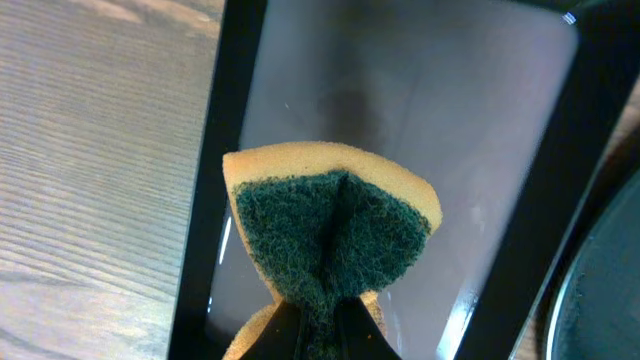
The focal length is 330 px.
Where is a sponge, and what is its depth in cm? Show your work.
Pixel: (338, 214)
Opposite edges: (258, 269), (419, 178)
Apparent size = √((419 − 258)² + (269 − 178)²) = 185 px
Actual size ≈ 4.9 cm
Distance = focal length × actual size ÷ apparent size = 330 × 4.9 ÷ 185 = 8.7 cm
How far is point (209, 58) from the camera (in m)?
0.189
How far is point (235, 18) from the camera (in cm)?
15.3
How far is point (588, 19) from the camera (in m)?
0.166
